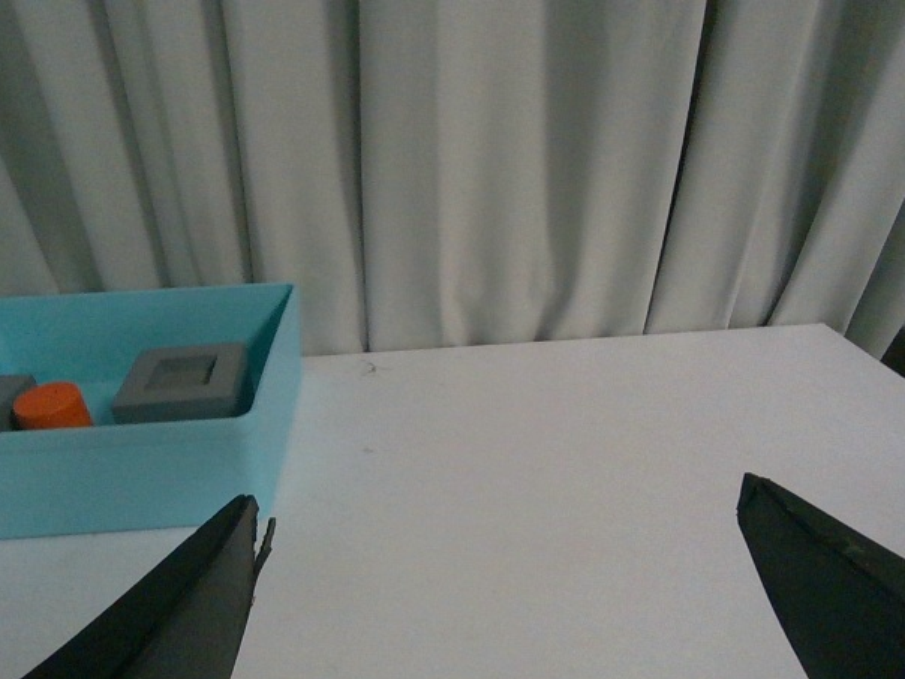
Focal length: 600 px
State the lateral offset of the blue box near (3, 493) with respect to the gripper tips. In inches, please. -> 12.0 left
The square-recess cube near (197, 381) is on the left or the right of the end effector? -> left
How far forward of the tool tip is the blue box, along the tool axis? In inches, please. -> 9.3
